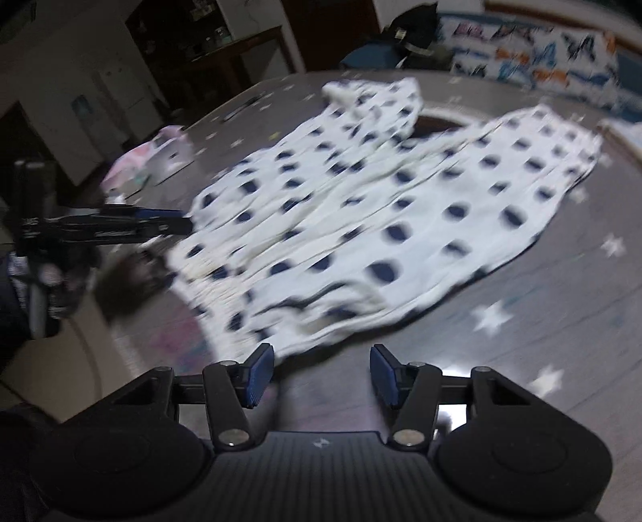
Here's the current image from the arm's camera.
### the surface at x=552, y=202 or the surface at x=228, y=82 nearer to camera
surface at x=552, y=202

### Could you tell me how far apart the surface at x=224, y=353 and the surface at x=552, y=202 really are? Use centimetres. Round it.
32

### Work out how far the surface at x=478, y=305 is from the camera's viewpoint. Use centimetres. Round it.
19

### At what distance from the camera does the surface at x=549, y=304 appear? Use centimetres. Round it.
17

### the surface at x=234, y=266 or the surface at x=224, y=353 nearer to camera
surface at x=224, y=353

